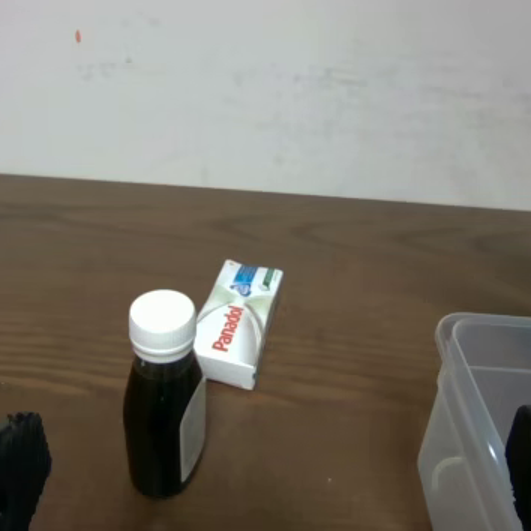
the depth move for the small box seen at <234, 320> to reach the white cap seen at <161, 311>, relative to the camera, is closer
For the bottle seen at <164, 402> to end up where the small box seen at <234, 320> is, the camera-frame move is 0.024 meters right, 0.023 meters up and 0.124 meters forward.
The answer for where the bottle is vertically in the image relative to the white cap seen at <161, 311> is down.
